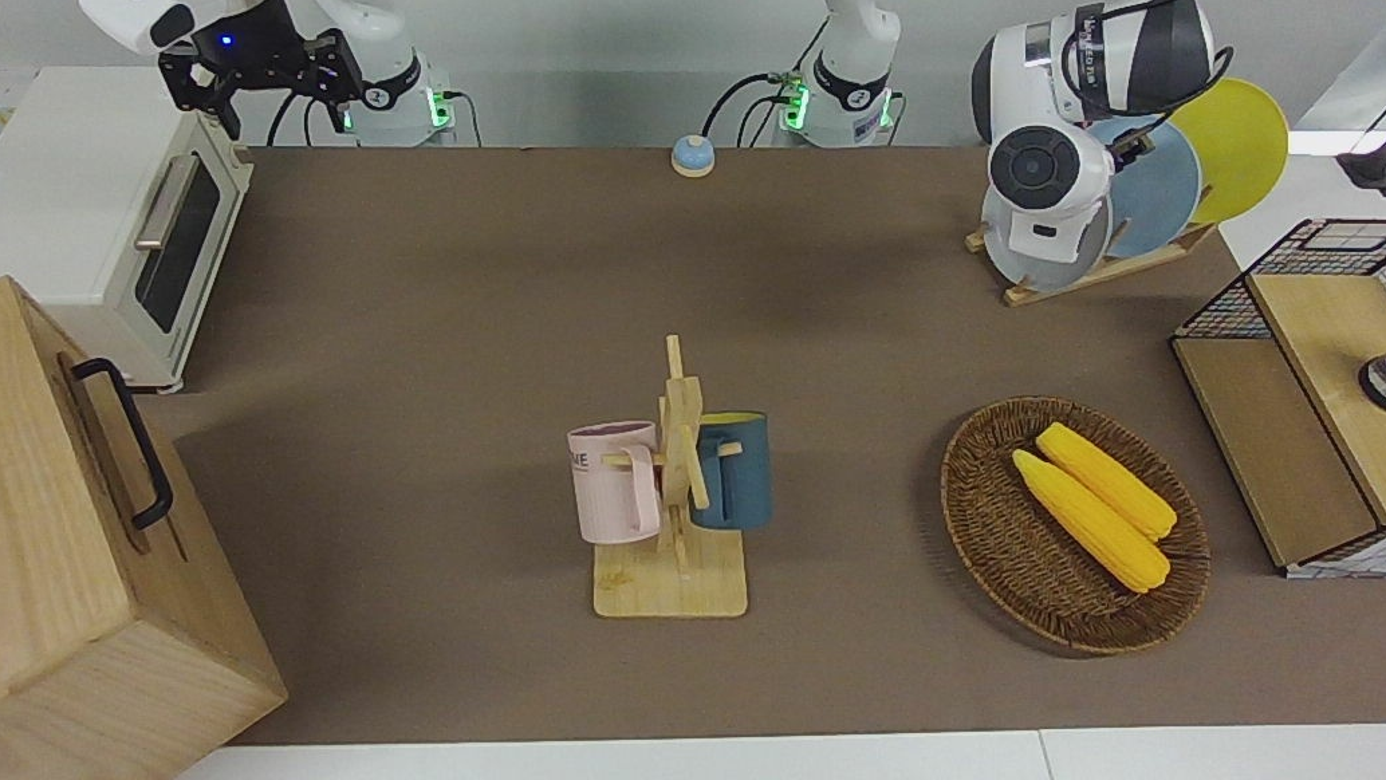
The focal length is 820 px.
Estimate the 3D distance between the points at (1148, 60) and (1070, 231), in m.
0.20
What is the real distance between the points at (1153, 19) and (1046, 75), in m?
0.09
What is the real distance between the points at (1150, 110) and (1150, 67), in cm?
4.8
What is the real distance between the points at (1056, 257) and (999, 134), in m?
0.19
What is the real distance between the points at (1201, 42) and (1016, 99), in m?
0.14
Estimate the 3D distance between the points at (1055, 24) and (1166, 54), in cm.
9.4
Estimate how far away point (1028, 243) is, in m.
0.84
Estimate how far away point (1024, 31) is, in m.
0.73
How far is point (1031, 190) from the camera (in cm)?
70.1
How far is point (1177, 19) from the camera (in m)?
0.65
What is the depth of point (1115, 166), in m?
0.90
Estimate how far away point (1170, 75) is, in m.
0.66
